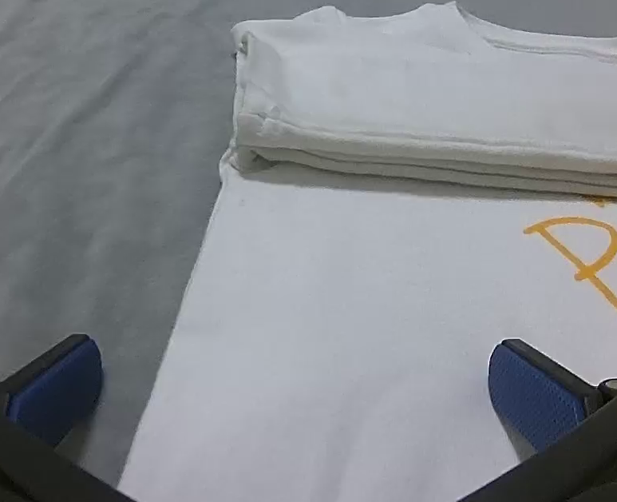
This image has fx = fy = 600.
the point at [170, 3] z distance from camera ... 0.355 metres
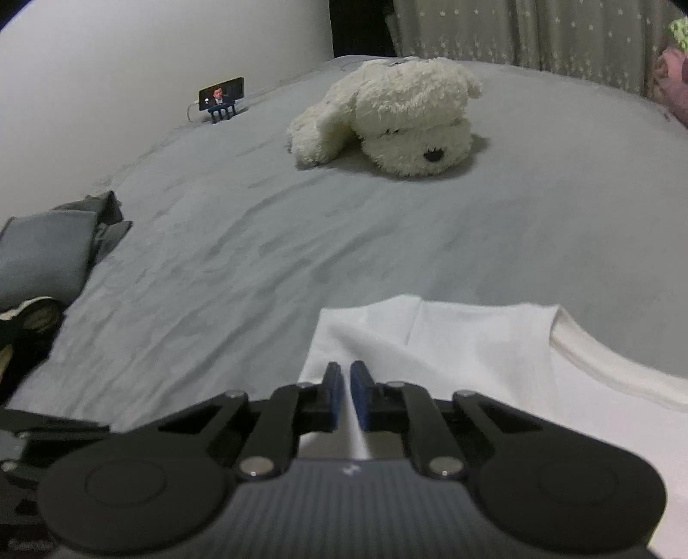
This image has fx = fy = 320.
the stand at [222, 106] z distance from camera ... 0.793 metres
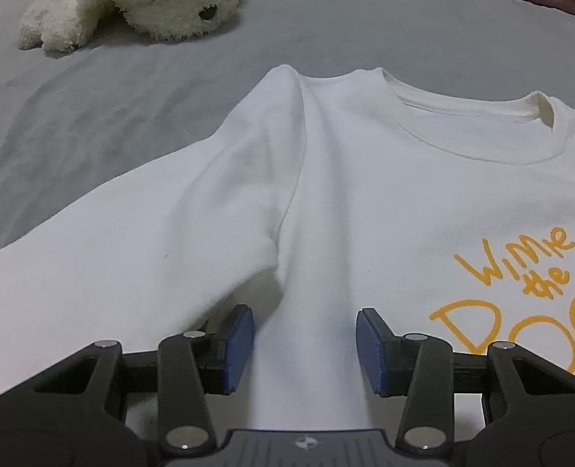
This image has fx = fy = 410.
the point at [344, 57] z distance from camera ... 0.329 metres
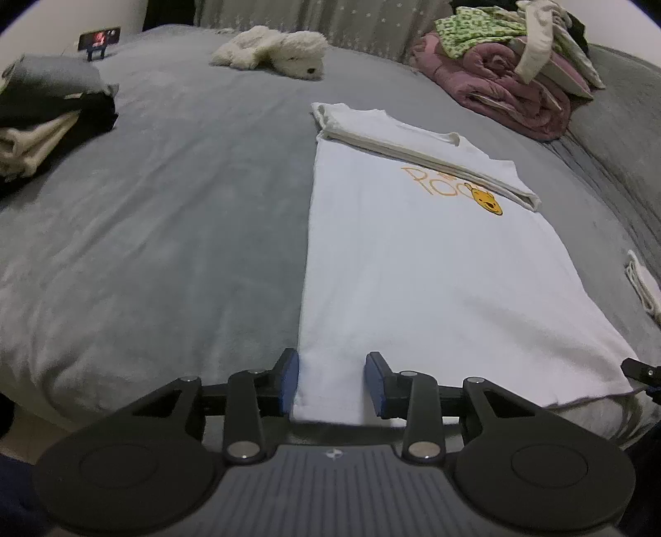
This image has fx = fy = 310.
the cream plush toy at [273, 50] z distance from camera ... 0.518 metres
